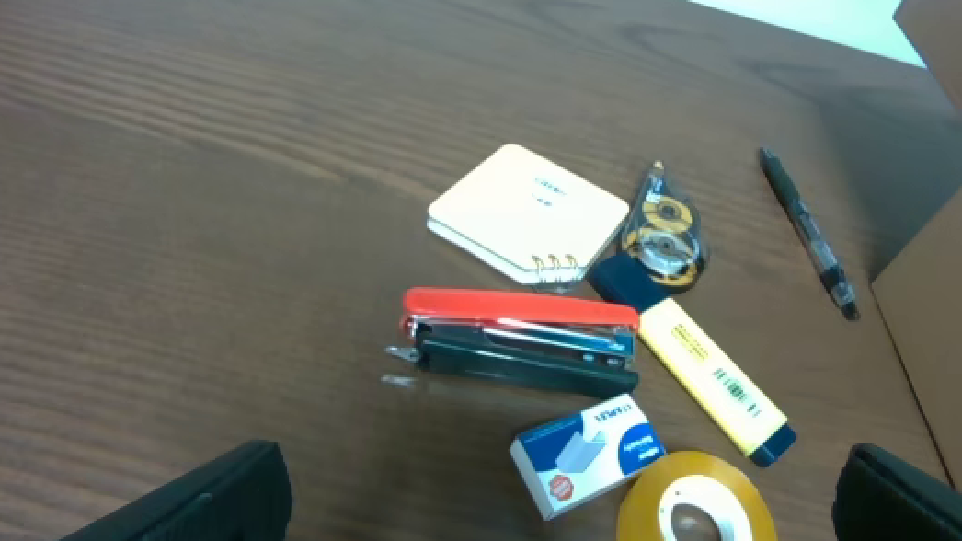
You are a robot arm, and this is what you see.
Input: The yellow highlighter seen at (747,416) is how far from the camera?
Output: 25.0 cm
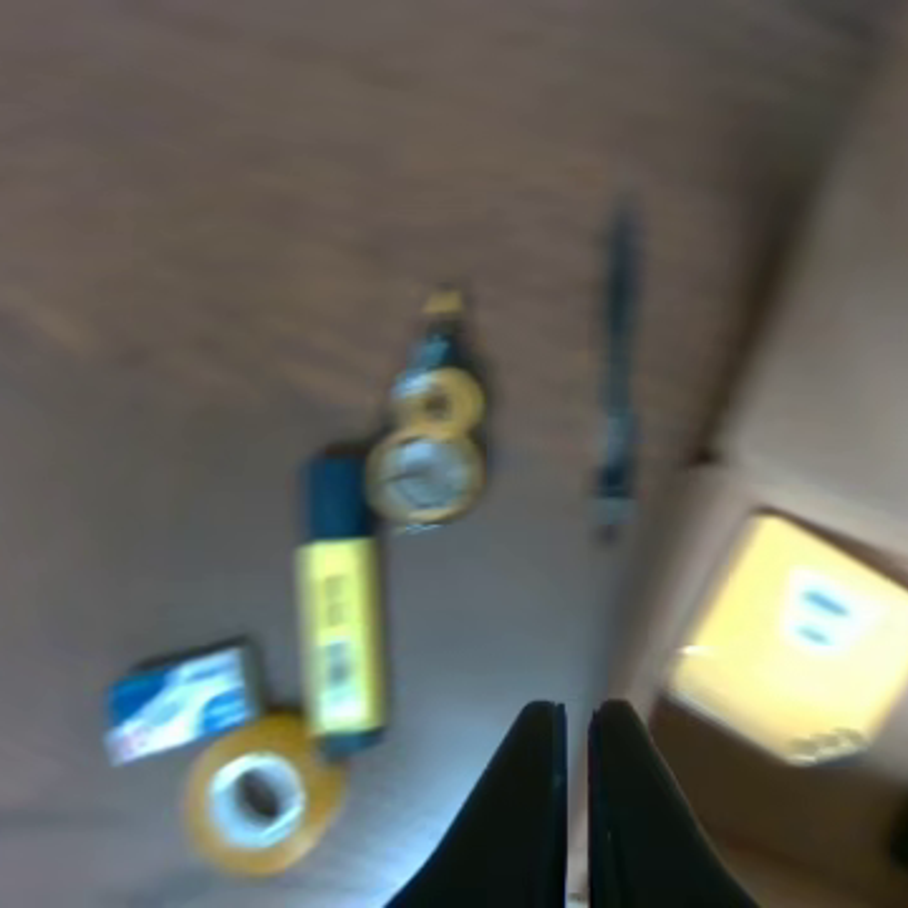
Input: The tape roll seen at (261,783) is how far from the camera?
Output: 31.7 cm
